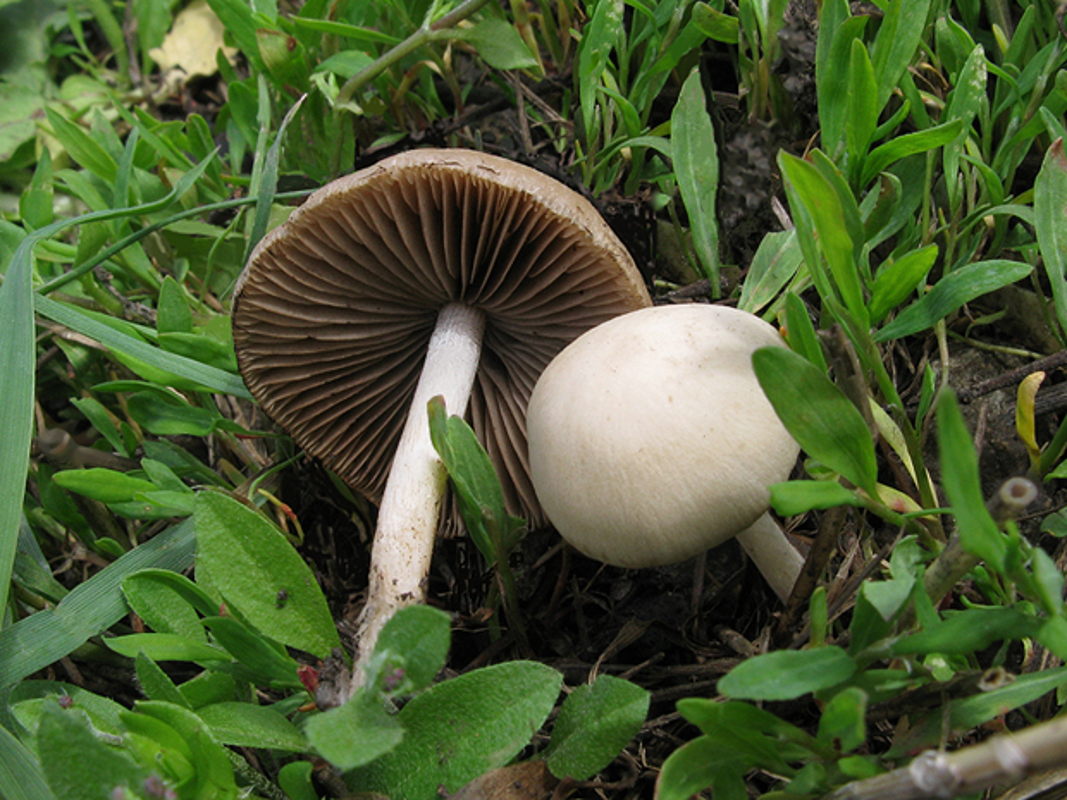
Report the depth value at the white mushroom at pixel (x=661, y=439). 11 cm.
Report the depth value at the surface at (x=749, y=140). 14 cm.
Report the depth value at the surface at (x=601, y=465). 11 cm.
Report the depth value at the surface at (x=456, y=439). 12 cm.
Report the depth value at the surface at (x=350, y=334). 15 cm.
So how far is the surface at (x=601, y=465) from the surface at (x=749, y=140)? 6 cm.
